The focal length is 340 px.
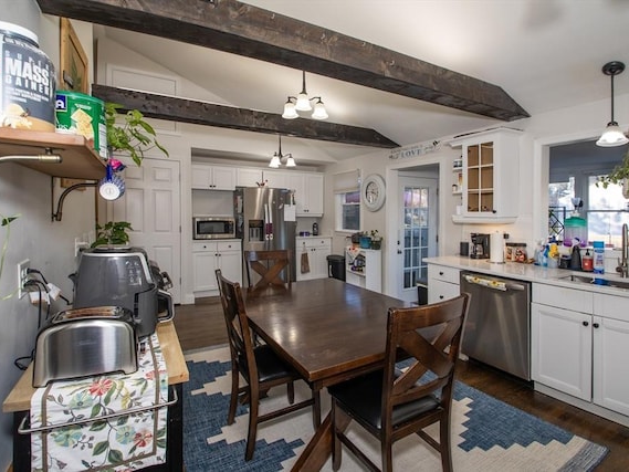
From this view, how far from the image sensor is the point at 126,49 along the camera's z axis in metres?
4.59

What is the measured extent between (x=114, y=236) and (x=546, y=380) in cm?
349

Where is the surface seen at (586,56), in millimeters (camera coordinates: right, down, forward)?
(1901, -1250, 2330)

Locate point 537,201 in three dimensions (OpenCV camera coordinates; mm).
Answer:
(2064, -316, 3099)

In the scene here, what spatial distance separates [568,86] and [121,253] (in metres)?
3.32

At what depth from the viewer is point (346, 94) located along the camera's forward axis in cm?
384

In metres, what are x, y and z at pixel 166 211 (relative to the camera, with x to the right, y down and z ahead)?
(-2.11, -0.35, 5.01)

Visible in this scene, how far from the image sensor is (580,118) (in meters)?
2.79

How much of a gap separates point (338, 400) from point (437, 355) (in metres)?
0.55

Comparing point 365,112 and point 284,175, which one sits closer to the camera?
point 365,112

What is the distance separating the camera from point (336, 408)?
1737 mm

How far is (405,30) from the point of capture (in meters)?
2.45

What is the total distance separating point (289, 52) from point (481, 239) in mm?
2582

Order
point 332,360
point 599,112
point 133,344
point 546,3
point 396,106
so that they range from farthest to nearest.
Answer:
point 396,106 > point 599,112 > point 546,3 > point 332,360 > point 133,344

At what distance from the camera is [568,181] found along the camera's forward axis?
6.42m

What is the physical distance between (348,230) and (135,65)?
388 centimetres

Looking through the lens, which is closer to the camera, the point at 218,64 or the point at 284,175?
the point at 218,64

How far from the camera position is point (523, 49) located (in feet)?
7.98

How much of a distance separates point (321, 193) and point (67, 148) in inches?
224

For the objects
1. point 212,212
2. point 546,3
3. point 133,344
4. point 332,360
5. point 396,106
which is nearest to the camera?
point 133,344

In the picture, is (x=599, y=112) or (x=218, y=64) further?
(x=218, y=64)

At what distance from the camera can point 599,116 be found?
8.78ft

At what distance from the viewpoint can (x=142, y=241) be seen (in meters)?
4.88
